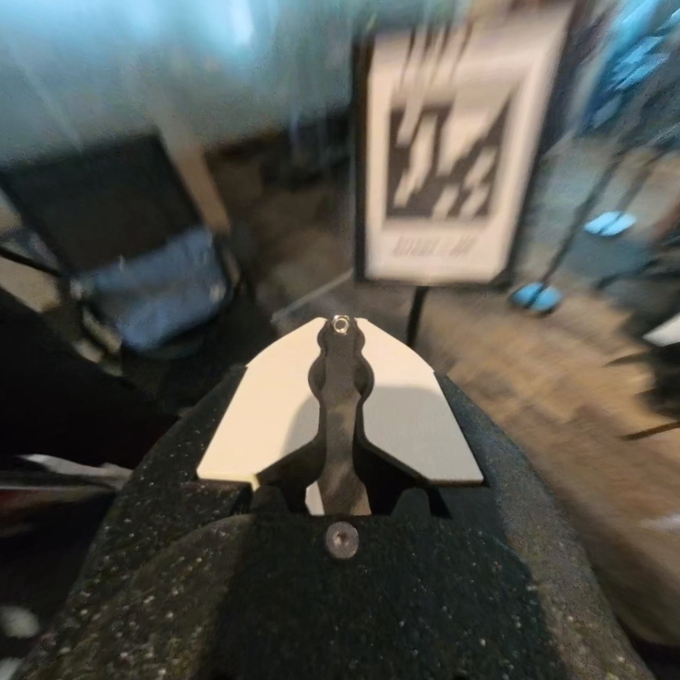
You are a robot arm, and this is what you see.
Please compare pixel (421, 96) and pixel (23, 5) and say which is nearer to the camera.
pixel (421, 96)
From where this photo was taken, how far away is pixel (635, 93) in m? No need to be exact.
3.08 m
Figure out whether pixel (79, 177) or pixel (126, 443) is nearer the camera.
pixel (126, 443)
What's the range from the camera to pixel (163, 383) in m? No need to be exact.
0.91 m
What is the depth value of pixel (445, 275) in m? No need to be exact.
0.45 m
